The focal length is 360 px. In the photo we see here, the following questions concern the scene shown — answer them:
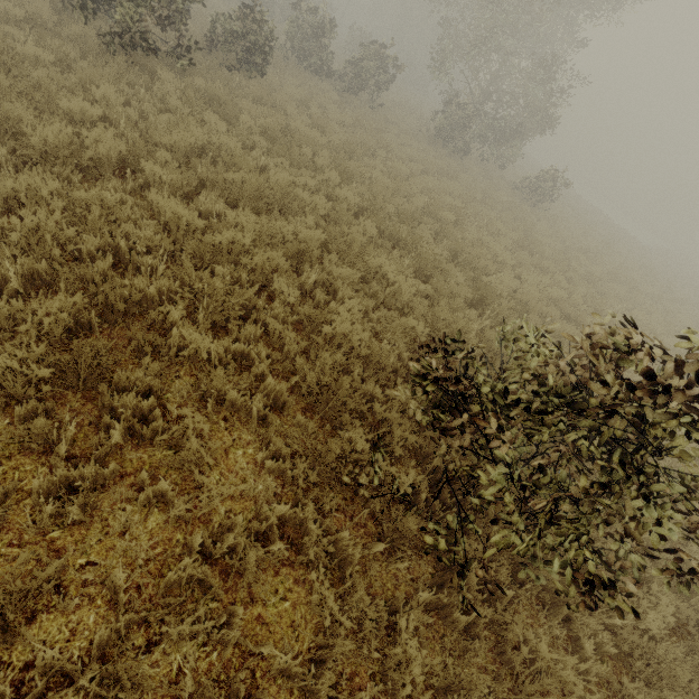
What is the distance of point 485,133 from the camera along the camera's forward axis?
1989cm

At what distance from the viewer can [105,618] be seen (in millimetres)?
2467

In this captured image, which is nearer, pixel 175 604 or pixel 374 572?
pixel 175 604

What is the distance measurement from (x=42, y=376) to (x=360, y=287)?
4724 mm

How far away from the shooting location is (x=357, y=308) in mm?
5637

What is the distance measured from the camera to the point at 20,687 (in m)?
2.16

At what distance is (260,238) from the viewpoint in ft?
19.5

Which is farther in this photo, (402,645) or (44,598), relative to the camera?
(402,645)

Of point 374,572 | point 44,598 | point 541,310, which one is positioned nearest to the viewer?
point 44,598

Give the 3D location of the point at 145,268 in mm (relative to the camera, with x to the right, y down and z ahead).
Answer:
(-2613, -1043, 4593)

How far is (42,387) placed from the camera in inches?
119

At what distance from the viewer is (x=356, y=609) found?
3.00 meters

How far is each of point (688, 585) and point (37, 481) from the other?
4.79 metres

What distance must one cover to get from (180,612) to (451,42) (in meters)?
27.8

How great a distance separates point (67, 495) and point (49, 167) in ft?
15.7

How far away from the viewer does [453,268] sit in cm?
824

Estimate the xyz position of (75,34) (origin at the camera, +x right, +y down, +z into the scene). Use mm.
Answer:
(-6365, -7340, 8305)

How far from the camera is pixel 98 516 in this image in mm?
2851

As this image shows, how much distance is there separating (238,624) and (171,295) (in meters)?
3.34

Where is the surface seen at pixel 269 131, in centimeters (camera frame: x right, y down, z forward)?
(-206, -563, 921)

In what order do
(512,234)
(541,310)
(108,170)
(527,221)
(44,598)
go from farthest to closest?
(527,221) → (512,234) → (541,310) → (108,170) → (44,598)

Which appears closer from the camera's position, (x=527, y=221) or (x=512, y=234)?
(x=512, y=234)
